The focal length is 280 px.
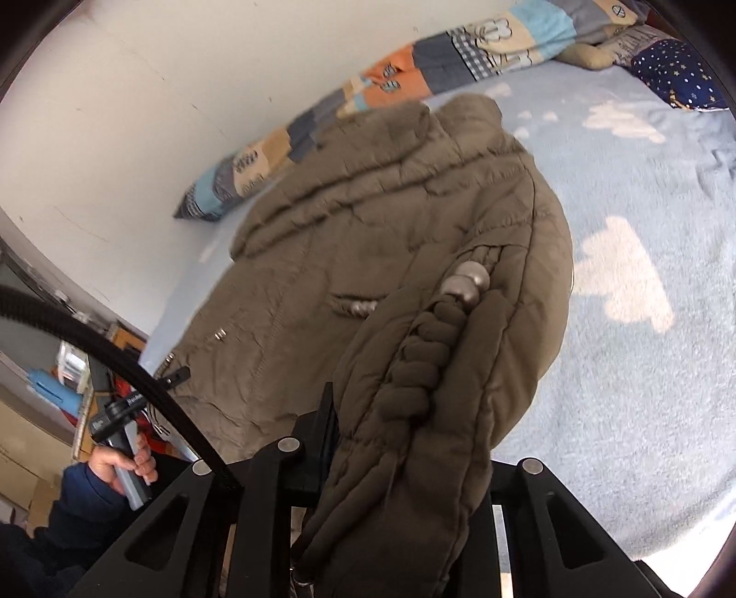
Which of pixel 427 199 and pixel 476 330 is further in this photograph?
pixel 427 199

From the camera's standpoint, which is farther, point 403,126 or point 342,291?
point 403,126

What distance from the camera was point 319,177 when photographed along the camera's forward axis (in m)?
0.339

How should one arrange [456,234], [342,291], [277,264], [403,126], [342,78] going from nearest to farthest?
[456,234] < [342,291] < [403,126] < [277,264] < [342,78]

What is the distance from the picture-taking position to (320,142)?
47.6 cm

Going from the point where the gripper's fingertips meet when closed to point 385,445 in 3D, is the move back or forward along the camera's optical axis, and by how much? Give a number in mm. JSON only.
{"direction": "back", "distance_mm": 60}

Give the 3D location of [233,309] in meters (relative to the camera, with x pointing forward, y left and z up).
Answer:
(0.345, 0.170, 0.011)

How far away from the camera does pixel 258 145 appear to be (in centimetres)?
82.1

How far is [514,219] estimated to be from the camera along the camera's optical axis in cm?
13.1

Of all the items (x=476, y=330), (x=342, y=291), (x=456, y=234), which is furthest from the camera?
(x=342, y=291)

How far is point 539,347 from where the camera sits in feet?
0.273

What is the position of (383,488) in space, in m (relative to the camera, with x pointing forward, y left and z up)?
(0.060, -0.005, -0.042)

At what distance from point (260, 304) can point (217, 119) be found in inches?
56.91

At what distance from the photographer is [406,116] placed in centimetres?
29.5

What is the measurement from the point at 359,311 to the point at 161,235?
112.4 cm

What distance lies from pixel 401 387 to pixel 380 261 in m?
0.168

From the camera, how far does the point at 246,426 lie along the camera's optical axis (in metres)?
0.229

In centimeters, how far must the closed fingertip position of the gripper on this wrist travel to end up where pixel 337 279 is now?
14.5

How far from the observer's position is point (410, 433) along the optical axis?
0.071 meters

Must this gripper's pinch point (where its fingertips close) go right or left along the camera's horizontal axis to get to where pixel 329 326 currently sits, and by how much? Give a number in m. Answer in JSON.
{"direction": "left", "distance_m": 0.028}

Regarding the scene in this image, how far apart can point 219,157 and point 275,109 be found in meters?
0.385

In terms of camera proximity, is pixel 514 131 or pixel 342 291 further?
pixel 514 131

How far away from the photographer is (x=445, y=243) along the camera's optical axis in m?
0.202

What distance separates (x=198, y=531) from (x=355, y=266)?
0.759 ft

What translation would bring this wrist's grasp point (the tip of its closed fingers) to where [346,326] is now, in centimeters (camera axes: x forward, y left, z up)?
(8.8, 1.4, 3.0)

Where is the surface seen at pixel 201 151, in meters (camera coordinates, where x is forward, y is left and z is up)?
(1.064, 0.806, 0.832)

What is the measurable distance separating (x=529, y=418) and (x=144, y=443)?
0.430m
